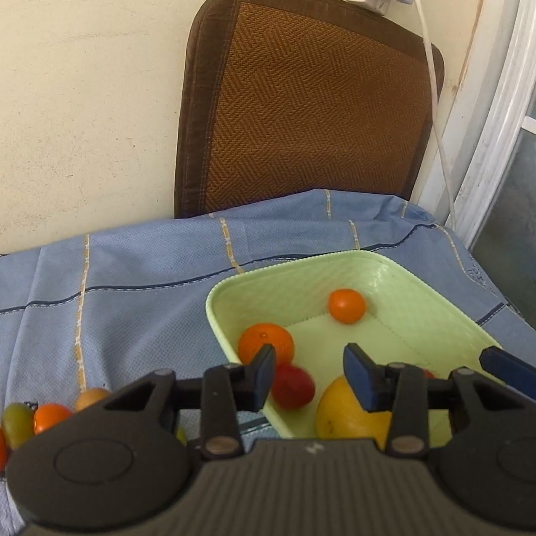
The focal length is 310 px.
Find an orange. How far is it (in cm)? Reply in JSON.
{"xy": [258, 335], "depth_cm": 20.1}
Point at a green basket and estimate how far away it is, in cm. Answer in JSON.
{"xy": [408, 324], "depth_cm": 26.6}
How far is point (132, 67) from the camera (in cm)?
21.5
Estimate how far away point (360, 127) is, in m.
0.381
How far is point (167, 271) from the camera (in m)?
0.283
